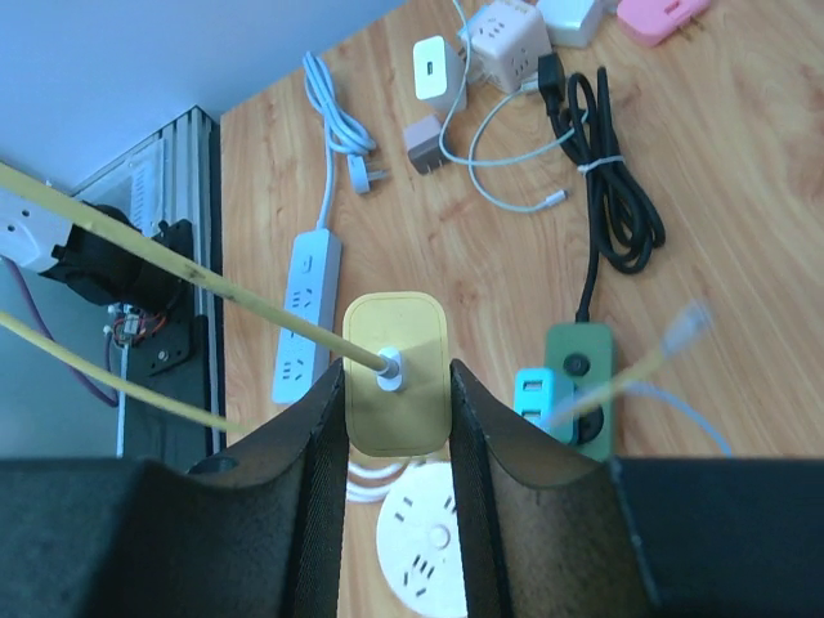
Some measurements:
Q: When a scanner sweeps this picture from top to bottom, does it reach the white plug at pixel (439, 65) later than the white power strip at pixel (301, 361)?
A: no
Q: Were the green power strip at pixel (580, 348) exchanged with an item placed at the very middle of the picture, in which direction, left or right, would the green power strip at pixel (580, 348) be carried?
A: left
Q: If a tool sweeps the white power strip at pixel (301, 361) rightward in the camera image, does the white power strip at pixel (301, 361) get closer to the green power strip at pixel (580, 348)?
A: yes
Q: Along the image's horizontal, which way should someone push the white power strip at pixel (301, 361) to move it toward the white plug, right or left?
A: right
